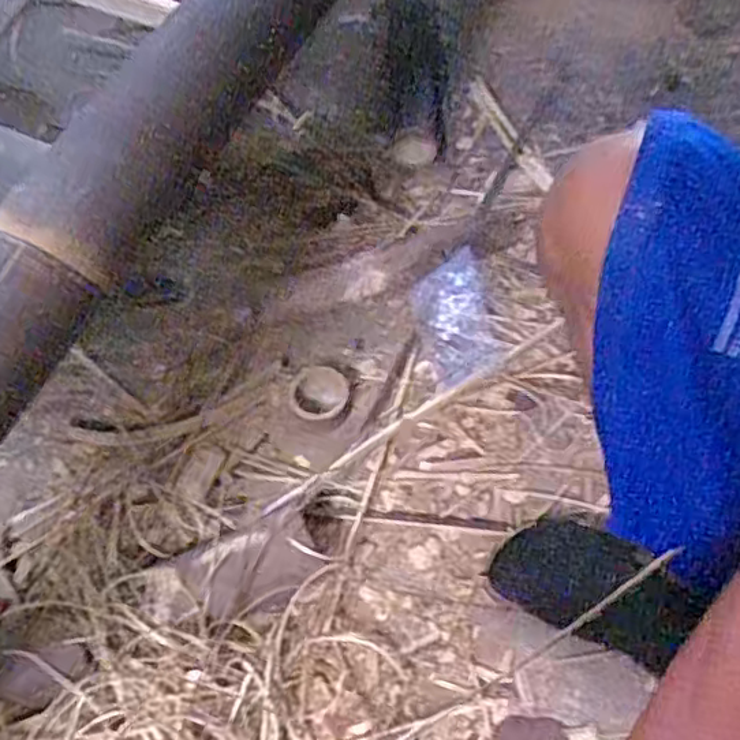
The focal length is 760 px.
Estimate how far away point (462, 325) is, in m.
0.792
